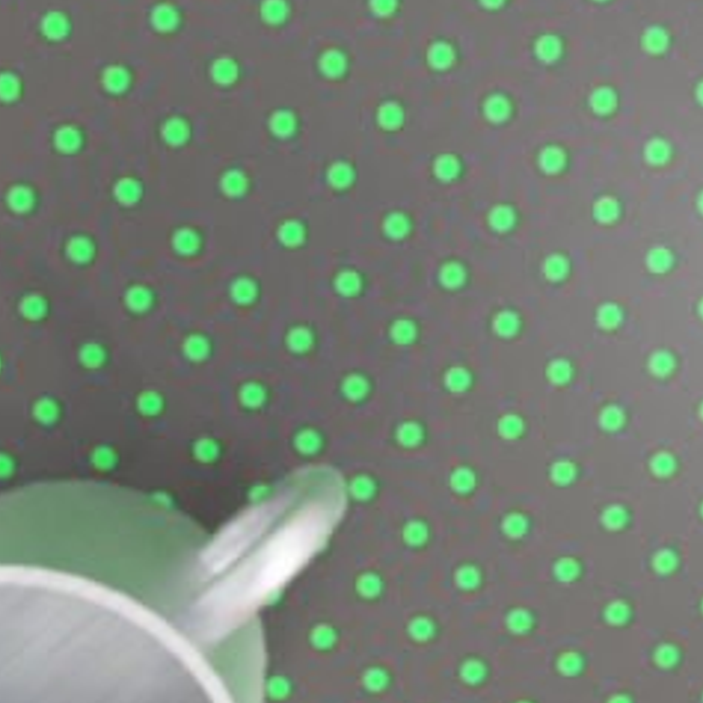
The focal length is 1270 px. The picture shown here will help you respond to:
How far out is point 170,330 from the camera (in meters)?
0.295

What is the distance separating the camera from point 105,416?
11.67 inches

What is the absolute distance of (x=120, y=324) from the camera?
295 mm

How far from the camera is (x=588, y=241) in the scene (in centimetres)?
29.9

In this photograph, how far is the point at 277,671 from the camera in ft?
0.997

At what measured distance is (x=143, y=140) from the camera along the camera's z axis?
0.957ft

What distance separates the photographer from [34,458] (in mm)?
296

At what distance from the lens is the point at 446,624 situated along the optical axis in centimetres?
30.5

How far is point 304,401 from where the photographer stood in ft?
0.979
